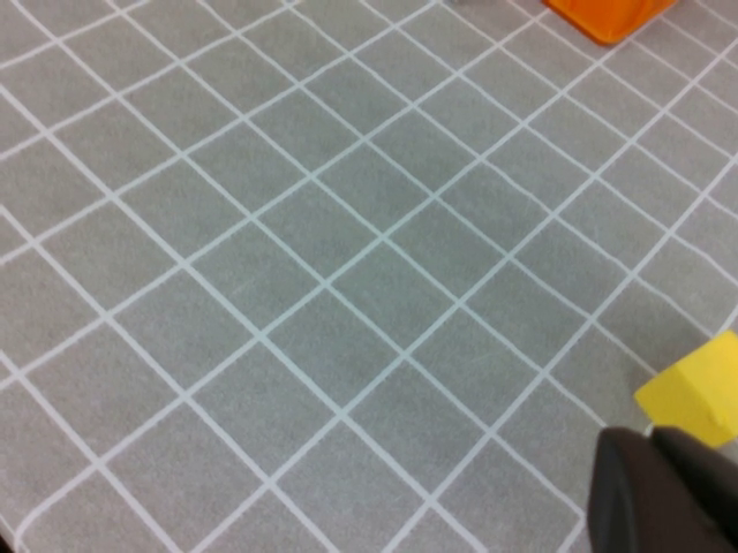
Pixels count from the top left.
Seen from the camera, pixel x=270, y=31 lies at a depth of 15.4 inches.
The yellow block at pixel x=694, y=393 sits 10.8 inches from the camera.
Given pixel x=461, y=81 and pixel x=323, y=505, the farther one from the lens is pixel x=461, y=81.
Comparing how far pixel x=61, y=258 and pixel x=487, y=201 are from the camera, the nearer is pixel x=61, y=258.
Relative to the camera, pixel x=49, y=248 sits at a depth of 11.7 inches.
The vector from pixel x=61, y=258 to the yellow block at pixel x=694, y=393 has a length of 10.4 inches.
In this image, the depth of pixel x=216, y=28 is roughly 15.2 inches.
